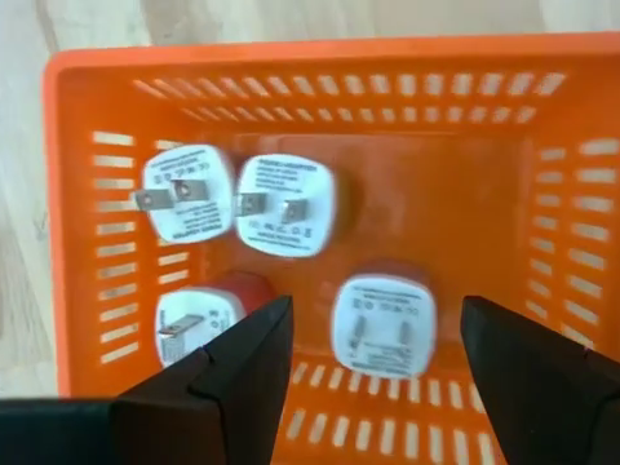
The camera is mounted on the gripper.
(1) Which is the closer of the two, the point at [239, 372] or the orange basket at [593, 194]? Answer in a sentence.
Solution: Of the point at [239, 372] and the orange basket at [593, 194], nearest the camera position is the point at [239, 372].
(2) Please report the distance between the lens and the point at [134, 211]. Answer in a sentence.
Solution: The camera's distance to the point at [134, 211] comes out to 0.14m.
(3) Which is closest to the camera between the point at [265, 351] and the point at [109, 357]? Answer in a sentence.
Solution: Of the point at [265, 351] and the point at [109, 357], the camera is closer to the point at [265, 351].
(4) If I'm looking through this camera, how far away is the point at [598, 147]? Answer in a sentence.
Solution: The range from the camera to the point at [598, 147] is 0.10m.
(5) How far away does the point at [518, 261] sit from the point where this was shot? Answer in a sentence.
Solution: The point at [518, 261] has a depth from the camera of 0.14m.
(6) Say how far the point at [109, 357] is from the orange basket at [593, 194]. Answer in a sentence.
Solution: The distance separating the point at [109, 357] and the orange basket at [593, 194] is roughly 0.14m.
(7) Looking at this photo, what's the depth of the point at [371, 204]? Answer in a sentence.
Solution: From the look of it, the point at [371, 204] is 0.15m from the camera.
